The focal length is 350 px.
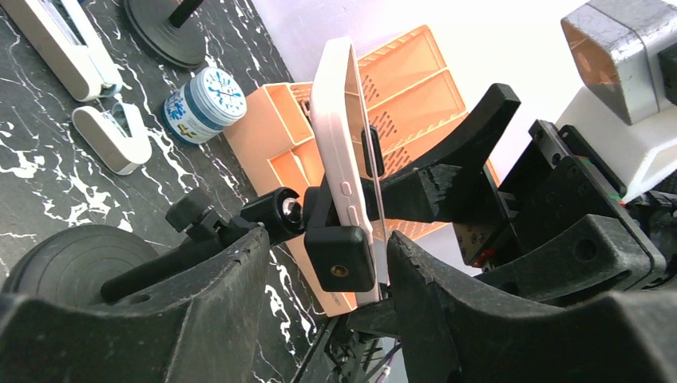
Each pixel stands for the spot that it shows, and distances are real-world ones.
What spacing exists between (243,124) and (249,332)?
374 millimetres

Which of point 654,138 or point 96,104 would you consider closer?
point 654,138

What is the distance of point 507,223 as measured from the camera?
0.190 m

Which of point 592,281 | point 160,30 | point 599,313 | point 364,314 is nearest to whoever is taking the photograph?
point 599,313

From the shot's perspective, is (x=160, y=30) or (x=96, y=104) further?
(x=160, y=30)

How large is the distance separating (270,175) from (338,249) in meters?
0.339

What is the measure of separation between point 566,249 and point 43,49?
1.312ft

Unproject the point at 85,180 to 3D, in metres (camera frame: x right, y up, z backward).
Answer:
(-0.210, 0.012, -0.290)

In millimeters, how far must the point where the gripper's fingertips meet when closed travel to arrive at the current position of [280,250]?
336

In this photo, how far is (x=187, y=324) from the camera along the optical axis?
0.065 meters

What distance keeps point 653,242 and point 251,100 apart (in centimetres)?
39.9

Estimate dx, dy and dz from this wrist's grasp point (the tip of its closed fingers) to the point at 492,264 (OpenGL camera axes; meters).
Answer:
(0.101, -0.025, -0.061)

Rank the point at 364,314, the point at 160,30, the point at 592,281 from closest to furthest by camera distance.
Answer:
the point at 592,281 < the point at 364,314 < the point at 160,30

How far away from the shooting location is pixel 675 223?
0.556ft

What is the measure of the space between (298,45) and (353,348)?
58.8 cm

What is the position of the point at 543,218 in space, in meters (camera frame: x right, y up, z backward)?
(0.100, -0.011, -0.162)

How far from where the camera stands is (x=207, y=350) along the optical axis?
0.076 meters

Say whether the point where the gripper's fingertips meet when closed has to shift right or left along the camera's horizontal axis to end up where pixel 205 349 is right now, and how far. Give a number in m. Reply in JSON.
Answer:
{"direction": "left", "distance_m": 0.025}

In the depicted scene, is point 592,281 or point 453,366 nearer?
point 453,366

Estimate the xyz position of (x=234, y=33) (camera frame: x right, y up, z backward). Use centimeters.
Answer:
(-16.7, 27.5, -58.6)

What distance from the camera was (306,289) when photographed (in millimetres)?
489

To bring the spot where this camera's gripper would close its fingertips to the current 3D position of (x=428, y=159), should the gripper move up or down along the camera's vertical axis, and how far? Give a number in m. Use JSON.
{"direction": "up", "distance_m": 0.039}

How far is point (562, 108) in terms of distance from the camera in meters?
0.597

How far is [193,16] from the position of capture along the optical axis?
506 millimetres

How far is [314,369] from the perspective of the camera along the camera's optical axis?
1.443 ft

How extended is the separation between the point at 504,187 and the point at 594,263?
99mm

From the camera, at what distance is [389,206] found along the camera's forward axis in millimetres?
233
